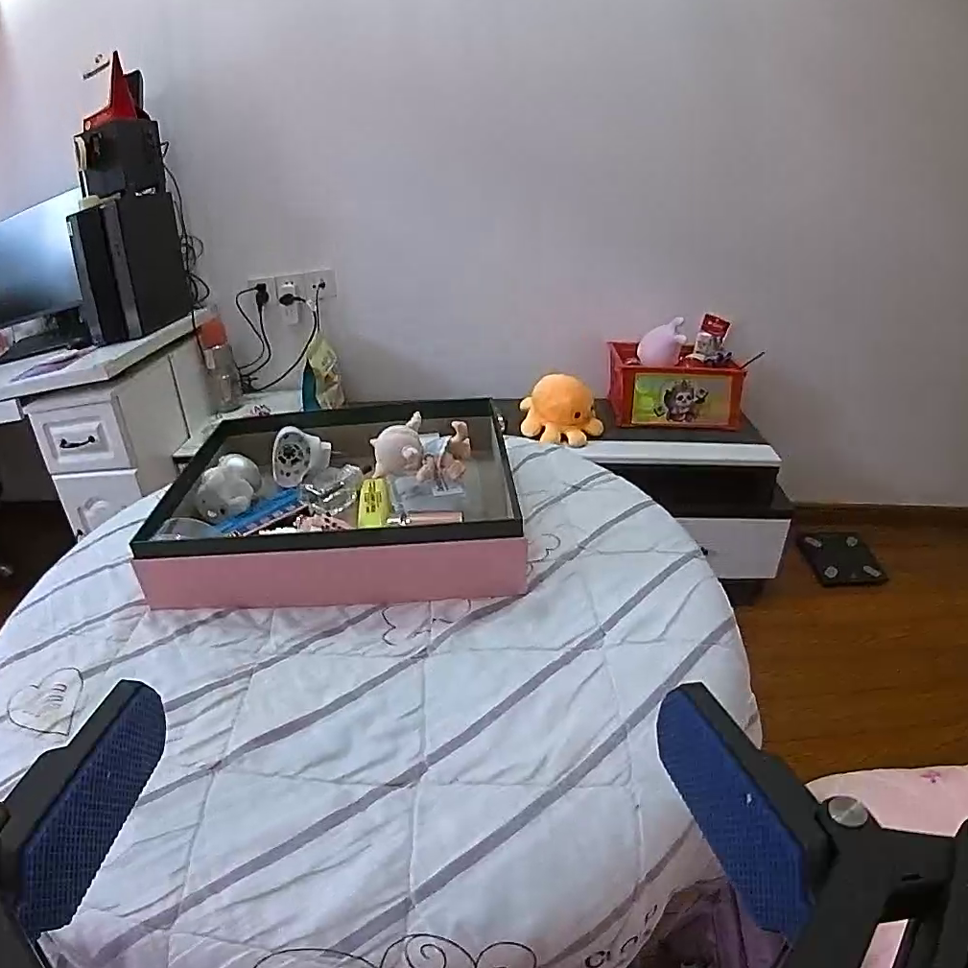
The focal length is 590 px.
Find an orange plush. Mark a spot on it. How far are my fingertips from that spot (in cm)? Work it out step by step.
Where the fingertips would meet: pixel (412, 684), depth ≈ 12.9 cm
Orange plush: pixel (559, 407), depth ≈ 128.3 cm
Ahead = object depth − fingertip depth = 128.3 − 12.9 = 115.4 cm
Right of the fingertips ≈ 34.0 cm
Down from the fingertips ≈ -29.3 cm
Distance = √(ahead² + right² + down²) = √(115.4² + 34.0² + (-29.3)²) = 123.8 cm
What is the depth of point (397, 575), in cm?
39.3
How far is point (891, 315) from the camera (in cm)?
122.4
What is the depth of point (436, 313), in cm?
150.9
